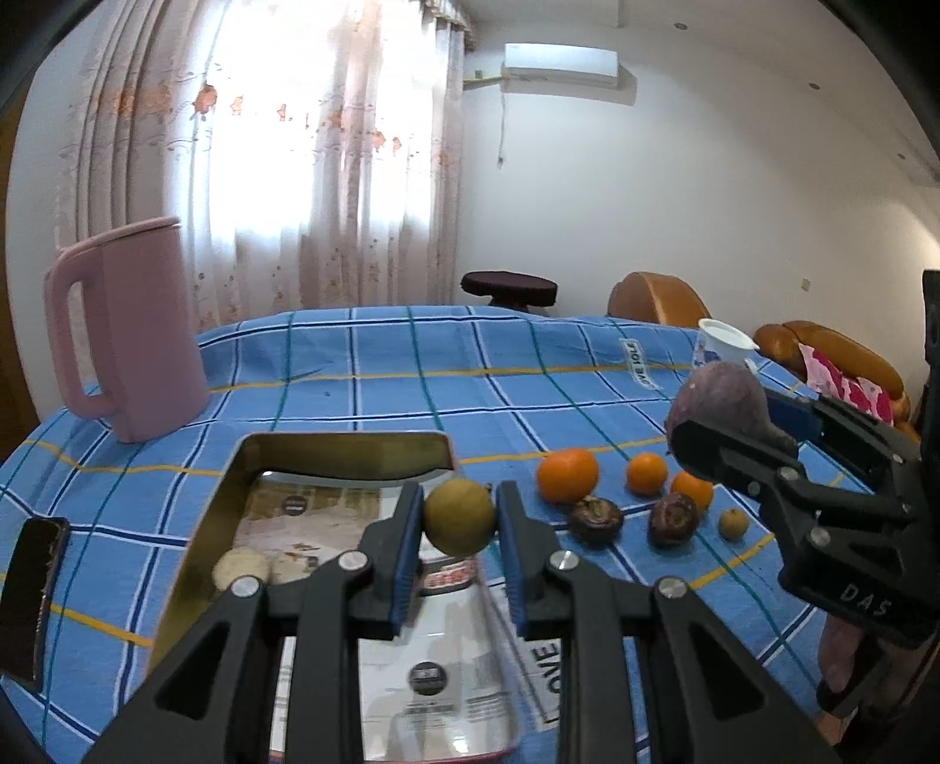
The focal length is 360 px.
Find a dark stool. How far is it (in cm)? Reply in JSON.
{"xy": [510, 290], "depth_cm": 200.6}
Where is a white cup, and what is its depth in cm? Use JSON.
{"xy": [719, 341], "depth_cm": 39.6}
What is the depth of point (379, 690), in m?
0.123
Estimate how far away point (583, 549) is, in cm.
21.1
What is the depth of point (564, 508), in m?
0.240
